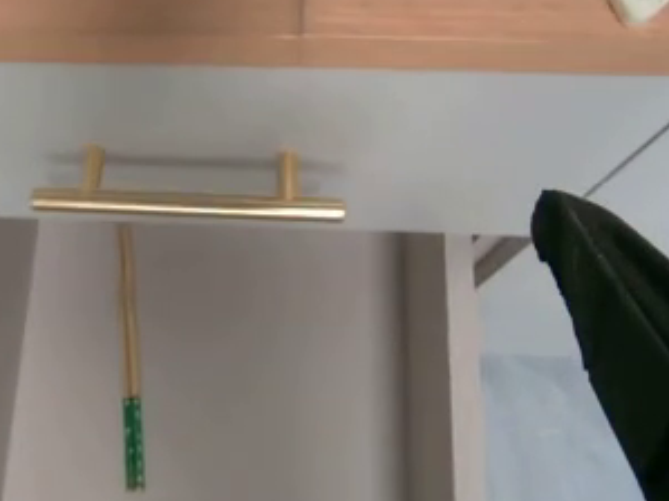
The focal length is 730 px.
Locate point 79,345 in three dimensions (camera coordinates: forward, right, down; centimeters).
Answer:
(58.2, -21.0, 7.9)

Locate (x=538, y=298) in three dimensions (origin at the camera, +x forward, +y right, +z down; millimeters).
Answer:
(656, 168, 40)

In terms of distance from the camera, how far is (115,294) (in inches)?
23.42

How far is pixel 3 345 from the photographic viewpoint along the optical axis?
0.546 meters

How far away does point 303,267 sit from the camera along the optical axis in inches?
24.04

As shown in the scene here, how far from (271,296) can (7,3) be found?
0.398m

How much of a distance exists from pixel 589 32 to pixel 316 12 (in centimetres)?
8.8

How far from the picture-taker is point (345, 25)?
0.239 m

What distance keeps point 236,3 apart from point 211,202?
126 millimetres

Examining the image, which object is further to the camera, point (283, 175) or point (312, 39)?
point (283, 175)

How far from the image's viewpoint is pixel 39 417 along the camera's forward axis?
56.6cm

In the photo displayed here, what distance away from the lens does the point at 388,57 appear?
24.5 cm

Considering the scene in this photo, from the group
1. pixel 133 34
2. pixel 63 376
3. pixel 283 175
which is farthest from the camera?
pixel 63 376

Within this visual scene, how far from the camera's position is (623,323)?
0.345 feet

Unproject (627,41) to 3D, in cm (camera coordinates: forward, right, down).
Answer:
(25.4, 9.3, -6.8)

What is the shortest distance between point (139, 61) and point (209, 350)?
38.4cm

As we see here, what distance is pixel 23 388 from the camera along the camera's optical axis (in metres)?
0.571

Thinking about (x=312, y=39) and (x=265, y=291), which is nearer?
(x=312, y=39)

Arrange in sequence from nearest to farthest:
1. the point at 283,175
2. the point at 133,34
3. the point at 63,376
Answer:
1. the point at 133,34
2. the point at 283,175
3. the point at 63,376

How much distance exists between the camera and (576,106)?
29.9cm

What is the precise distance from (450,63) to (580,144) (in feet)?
0.369

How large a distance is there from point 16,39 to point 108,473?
42.0 cm

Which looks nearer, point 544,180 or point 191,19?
point 191,19
